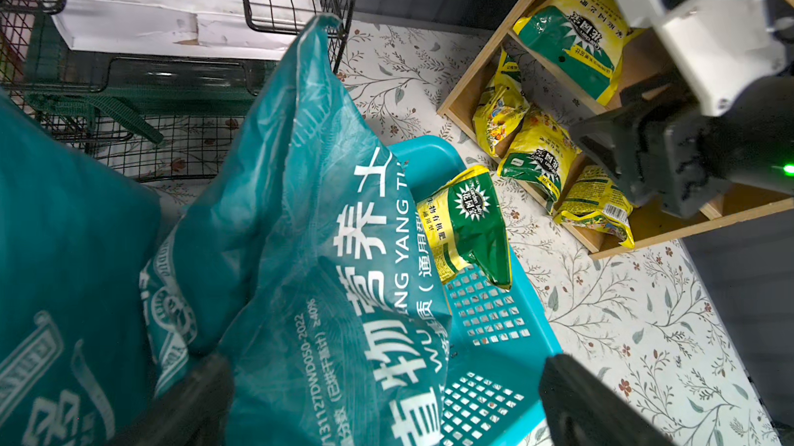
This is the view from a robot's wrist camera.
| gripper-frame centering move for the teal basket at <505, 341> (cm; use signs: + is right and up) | 12.8, -20.3 |
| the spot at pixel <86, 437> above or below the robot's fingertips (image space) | below |
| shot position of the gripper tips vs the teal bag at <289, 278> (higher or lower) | lower |
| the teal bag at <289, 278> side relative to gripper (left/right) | left |
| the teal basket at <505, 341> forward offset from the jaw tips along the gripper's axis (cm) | 17.5 |
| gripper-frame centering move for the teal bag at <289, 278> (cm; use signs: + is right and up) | -4.4, -2.0 |
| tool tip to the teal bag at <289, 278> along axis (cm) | 5.9 |
